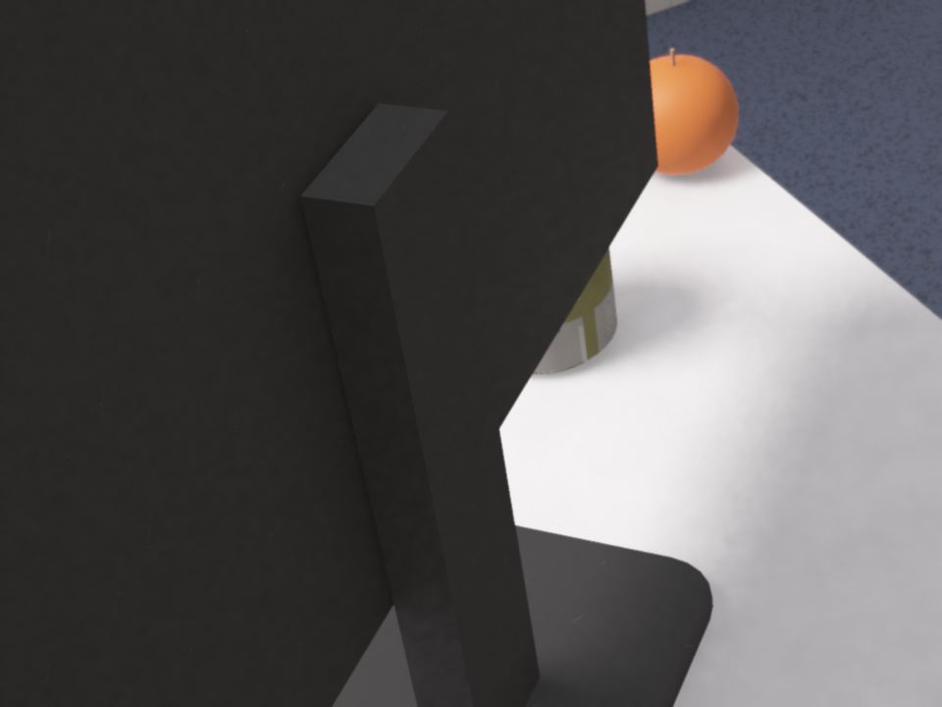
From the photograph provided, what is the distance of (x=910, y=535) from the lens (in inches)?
30.93

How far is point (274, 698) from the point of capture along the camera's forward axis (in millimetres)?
581

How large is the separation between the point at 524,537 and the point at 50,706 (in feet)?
1.19

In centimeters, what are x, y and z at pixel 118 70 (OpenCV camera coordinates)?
(-8.9, -7.1, 45.1)

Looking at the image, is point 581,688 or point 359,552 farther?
point 581,688

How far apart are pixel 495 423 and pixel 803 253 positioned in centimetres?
36.2

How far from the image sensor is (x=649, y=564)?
0.78 m

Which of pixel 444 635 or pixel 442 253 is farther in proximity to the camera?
pixel 444 635

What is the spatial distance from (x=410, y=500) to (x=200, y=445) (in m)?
0.12

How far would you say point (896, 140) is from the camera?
2.17 meters

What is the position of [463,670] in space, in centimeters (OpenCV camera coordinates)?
(-0.3, 11.7, 66.0)

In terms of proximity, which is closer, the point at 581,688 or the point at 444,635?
the point at 444,635

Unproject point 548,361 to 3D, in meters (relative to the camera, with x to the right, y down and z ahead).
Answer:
(0.039, 0.004, 0.895)

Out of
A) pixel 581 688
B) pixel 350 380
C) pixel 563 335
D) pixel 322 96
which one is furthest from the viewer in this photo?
pixel 563 335

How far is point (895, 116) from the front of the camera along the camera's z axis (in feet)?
7.25

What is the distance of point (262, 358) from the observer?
540mm

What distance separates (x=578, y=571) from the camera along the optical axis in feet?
2.56

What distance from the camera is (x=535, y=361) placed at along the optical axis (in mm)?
751

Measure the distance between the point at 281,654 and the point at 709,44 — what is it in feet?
6.36

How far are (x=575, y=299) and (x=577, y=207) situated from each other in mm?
42

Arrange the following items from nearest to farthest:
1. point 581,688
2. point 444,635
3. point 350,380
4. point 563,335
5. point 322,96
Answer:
1. point 322,96
2. point 350,380
3. point 444,635
4. point 581,688
5. point 563,335

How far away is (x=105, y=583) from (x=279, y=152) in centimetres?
13.8

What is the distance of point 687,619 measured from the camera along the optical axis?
0.75 m
